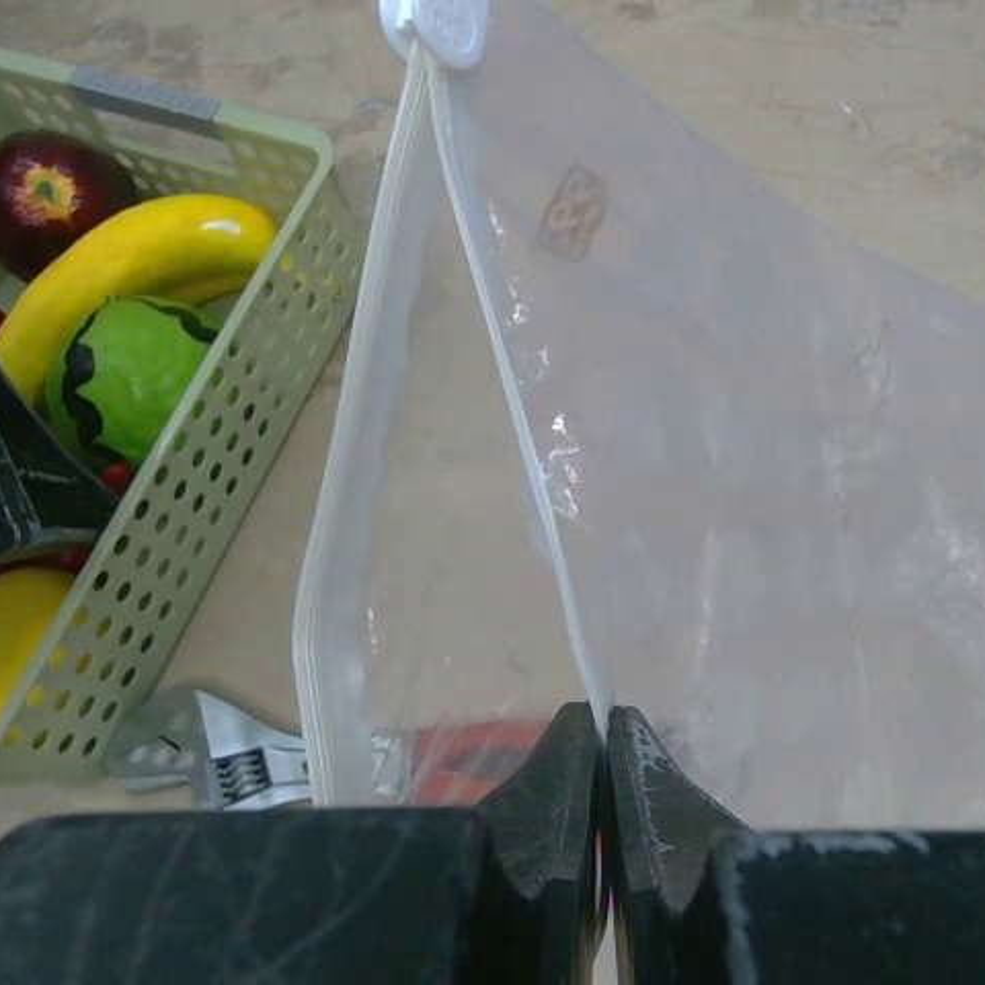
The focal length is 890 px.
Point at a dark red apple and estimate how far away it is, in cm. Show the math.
Pixel: (48, 185)
Edges: (3, 139), (75, 239)
Size in the image = √((75 − 3)² + (239 − 139)²) = 123 px
True size ≈ 5.6 cm
Distance from the camera = focal length × true size ÷ size in the image = 890 × 5.6 ÷ 123 = 40.5 cm
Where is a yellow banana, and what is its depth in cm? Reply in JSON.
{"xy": [181, 247], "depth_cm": 39.3}
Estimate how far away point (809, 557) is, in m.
0.361
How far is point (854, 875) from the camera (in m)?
0.033
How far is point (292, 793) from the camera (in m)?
0.354
